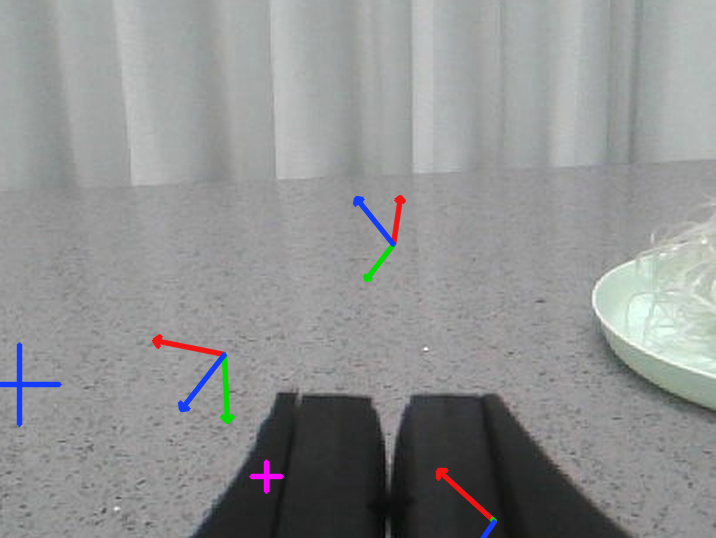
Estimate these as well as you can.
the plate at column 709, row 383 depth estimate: 13.2 in.
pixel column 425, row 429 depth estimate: 4.3 in.
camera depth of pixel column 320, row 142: 31.7 in.
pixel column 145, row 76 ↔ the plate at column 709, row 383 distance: 23.4 in.
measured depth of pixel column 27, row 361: 17.4 in.
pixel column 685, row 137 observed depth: 31.5 in.
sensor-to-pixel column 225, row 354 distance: 17.1 in.
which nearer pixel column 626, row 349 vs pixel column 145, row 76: Pixel column 626, row 349.
